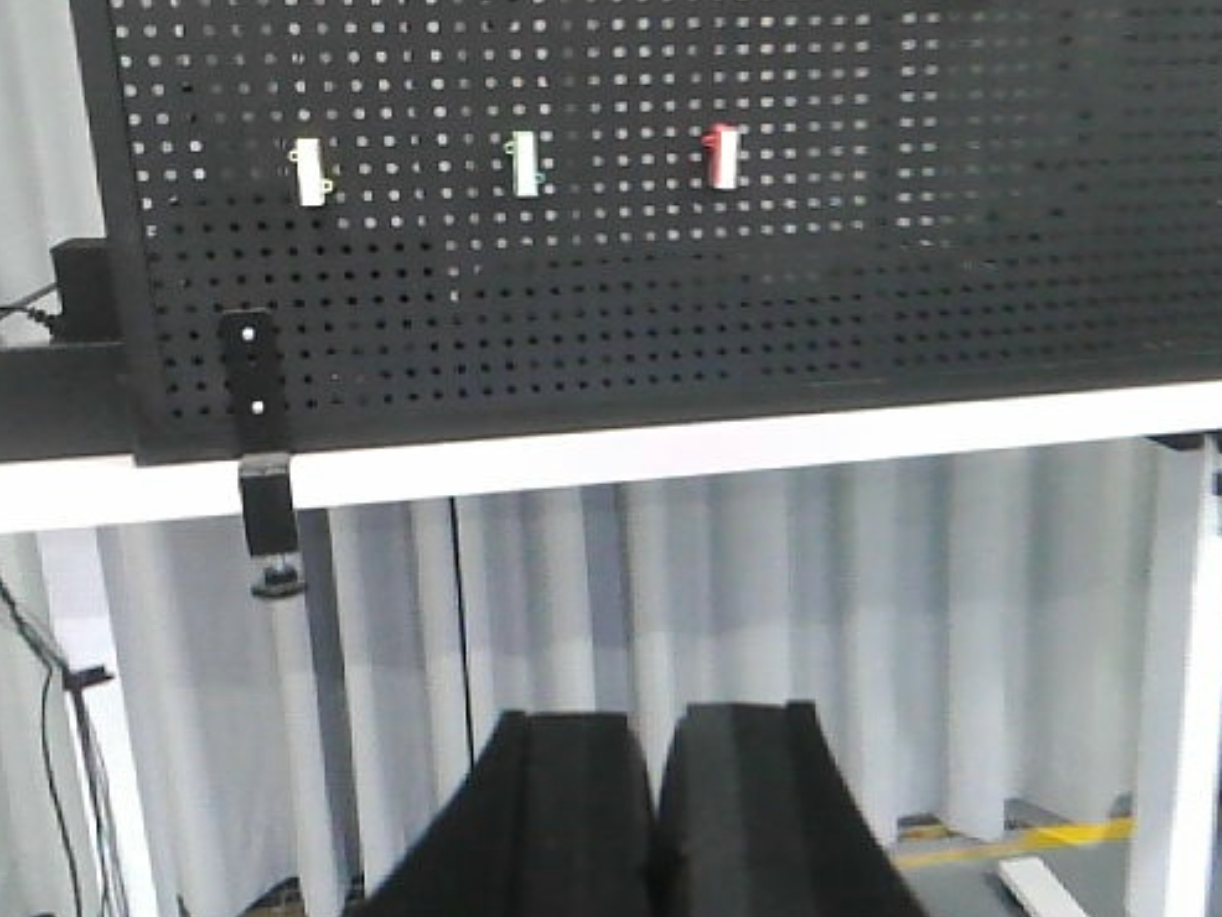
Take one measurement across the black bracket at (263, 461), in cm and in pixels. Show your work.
True size ~ 18.3 cm
Endpoints: (246, 311), (280, 598)
Size in pixels = sqrt((280 - 246)**2 + (598 - 311)**2) = 289 px
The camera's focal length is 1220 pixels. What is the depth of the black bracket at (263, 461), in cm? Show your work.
Distance from the camera = focal length * true size / size in pixels = 1220 * 18.3 / 289 = 77.3 cm
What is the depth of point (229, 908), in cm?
161.8
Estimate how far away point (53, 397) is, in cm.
77.8
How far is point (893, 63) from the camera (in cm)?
79.2
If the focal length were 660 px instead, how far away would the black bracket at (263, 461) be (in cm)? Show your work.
Distance from the camera = focal length * true size / size in pixels = 660 * 18.3 / 289 = 41.8 cm
